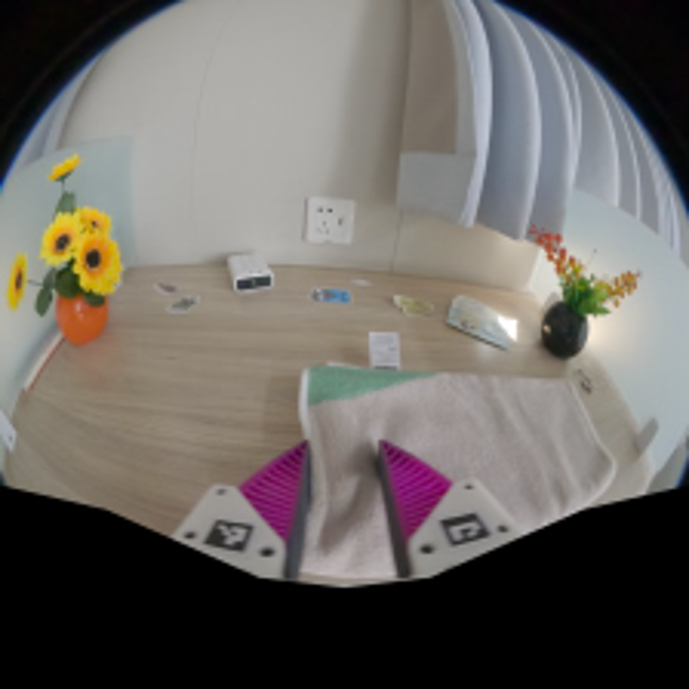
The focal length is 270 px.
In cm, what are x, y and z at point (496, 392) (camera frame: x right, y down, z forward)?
(16.7, 5.3, 26.0)

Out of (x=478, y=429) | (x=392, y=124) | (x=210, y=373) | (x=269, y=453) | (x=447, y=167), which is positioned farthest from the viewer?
(x=392, y=124)

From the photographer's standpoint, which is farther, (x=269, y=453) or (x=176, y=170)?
(x=176, y=170)

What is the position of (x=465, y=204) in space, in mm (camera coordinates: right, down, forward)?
(169, -195, 313)

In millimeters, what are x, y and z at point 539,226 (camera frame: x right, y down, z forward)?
(370, -223, 370)

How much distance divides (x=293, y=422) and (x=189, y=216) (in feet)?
1.485

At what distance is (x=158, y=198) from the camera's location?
0.376 metres

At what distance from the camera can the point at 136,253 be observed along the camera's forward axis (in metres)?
0.435

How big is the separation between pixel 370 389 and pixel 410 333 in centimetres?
14.4

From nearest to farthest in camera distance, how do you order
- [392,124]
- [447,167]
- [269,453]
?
[269,453] → [447,167] → [392,124]

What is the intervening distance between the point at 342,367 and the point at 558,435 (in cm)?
25.5

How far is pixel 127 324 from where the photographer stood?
0.298 m

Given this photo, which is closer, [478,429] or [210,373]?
[478,429]

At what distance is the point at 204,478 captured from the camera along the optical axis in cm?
16.5

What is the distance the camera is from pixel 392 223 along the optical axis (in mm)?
472

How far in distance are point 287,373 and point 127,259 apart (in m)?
0.518

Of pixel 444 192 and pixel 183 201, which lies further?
pixel 183 201

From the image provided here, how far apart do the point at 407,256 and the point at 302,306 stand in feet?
0.850

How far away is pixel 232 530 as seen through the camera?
0.067 m

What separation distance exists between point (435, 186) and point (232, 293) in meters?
0.344

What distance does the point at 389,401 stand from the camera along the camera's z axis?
23.6 cm

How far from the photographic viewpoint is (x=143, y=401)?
207 millimetres

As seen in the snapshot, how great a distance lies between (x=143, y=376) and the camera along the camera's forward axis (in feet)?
0.760
